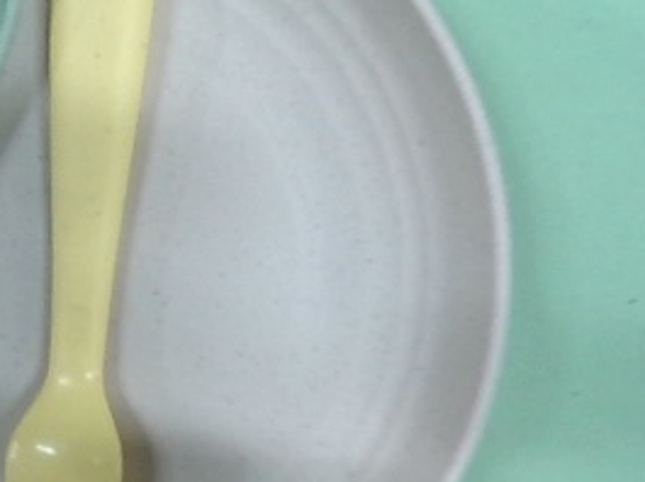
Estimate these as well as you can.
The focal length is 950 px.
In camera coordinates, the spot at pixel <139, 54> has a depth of 204 millimetres.
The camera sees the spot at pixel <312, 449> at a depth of 221 millimetres.
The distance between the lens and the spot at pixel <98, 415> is 210 millimetres.
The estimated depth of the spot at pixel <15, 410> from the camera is 215 millimetres.
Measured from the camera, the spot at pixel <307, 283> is 218 millimetres away.
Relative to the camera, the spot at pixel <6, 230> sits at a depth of 211 millimetres.
